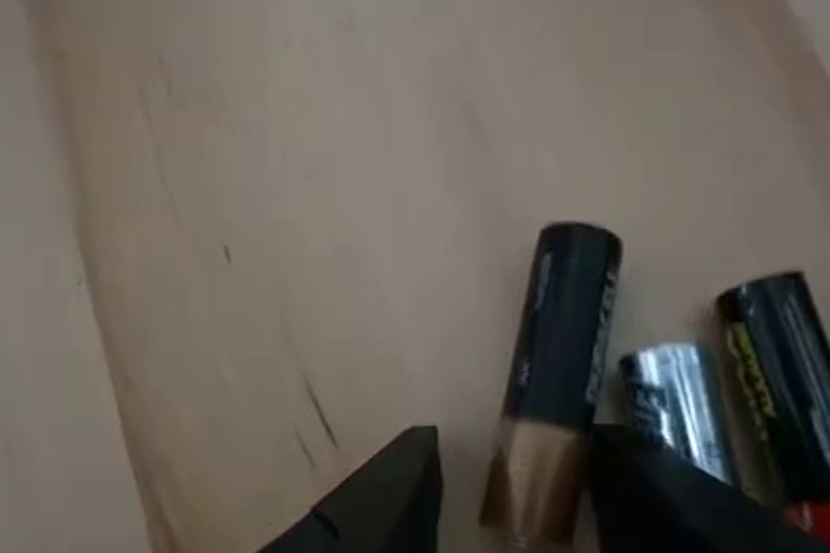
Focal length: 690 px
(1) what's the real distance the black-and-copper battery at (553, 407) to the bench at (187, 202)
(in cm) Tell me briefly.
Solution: Straight-line distance, the black-and-copper battery to the bench: 7 cm.
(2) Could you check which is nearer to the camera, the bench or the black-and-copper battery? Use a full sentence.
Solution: Depth-wise, of the bench and the black-and-copper battery, the nearer is the black-and-copper battery.
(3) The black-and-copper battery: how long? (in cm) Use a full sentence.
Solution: The object referred to as the black-and-copper battery is roughly 5 cm long.
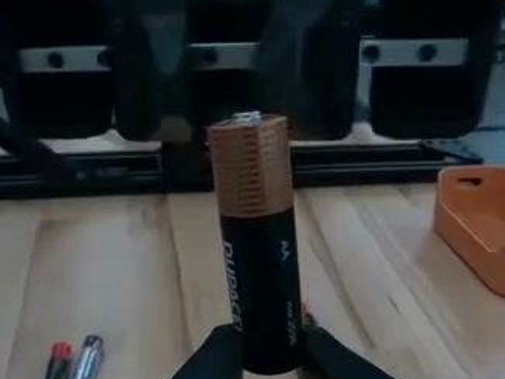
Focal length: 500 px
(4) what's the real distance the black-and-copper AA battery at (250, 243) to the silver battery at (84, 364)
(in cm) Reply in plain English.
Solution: Straight-line distance, the black-and-copper AA battery at (250, 243) to the silver battery at (84, 364): 30 cm.
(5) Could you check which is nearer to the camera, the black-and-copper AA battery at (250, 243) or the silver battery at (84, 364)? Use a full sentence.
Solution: Depth-wise, of the black-and-copper AA battery at (250, 243) and the silver battery at (84, 364), the nearer is the black-and-copper AA battery.
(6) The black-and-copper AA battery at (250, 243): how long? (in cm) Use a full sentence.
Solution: The object referred to as the black-and-copper AA battery at (250, 243) is roughly 5 cm long.
